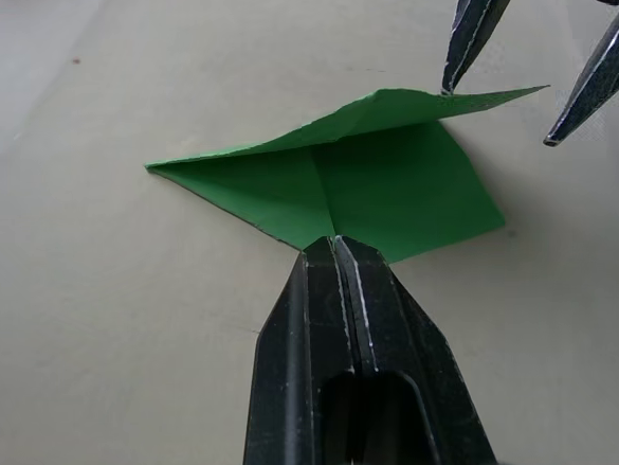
How far away does the surface at column 284, row 320 sit from the point where this was shot?
(A) 0.297 meters (B) 0.140 meters (C) 0.633 meters (D) 0.066 meters
(D)
Give me the depth of the surface at column 487, row 193.
(A) 0.194 meters (B) 0.383 meters (C) 0.098 meters
(A)
Which lies at a shorter distance from the camera: the surface at column 602, row 82 or the surface at column 285, row 63?
(A) the surface at column 602, row 82 (B) the surface at column 285, row 63
(A)
What's the depth to the surface at column 171, row 399?
(A) 0.124 meters (B) 0.071 meters
(A)
Distance of the surface at column 602, row 82 relative to the surface at column 284, row 320?
(A) 0.071 meters (B) 0.122 meters
(B)
Kindly provide the distance between the surface at column 92, row 0 and the surface at column 285, row 63.
(A) 0.050 meters (B) 0.105 meters (C) 0.072 meters (D) 0.034 meters
(B)
Which one is more in the foreground, the surface at column 393, row 335 or the surface at column 92, row 0?
(A) the surface at column 393, row 335 (B) the surface at column 92, row 0
(A)
What's the as-the-crow-flies distance from the surface at column 171, row 399 to the surface at column 393, row 335?
(A) 0.164 meters (B) 0.088 meters
(B)
